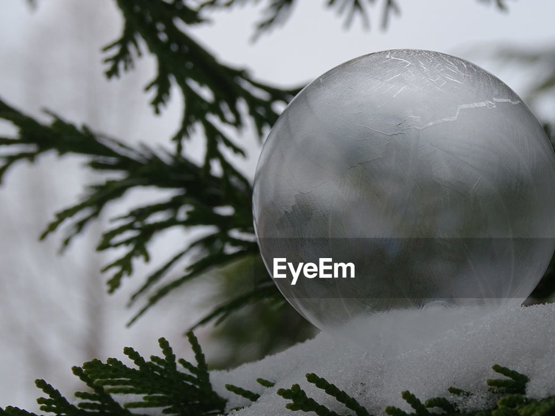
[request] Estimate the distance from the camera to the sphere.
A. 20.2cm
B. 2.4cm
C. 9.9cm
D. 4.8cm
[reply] A.
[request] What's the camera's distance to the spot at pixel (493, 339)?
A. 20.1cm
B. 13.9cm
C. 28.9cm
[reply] A.
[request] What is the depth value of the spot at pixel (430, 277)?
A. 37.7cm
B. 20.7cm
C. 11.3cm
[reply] B.
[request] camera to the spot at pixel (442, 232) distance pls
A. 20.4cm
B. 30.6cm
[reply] A.
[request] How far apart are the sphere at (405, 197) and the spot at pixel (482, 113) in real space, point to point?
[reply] 2.5cm
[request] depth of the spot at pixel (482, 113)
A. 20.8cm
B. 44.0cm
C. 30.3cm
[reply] A.
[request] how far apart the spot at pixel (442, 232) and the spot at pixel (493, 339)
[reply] 2.4cm
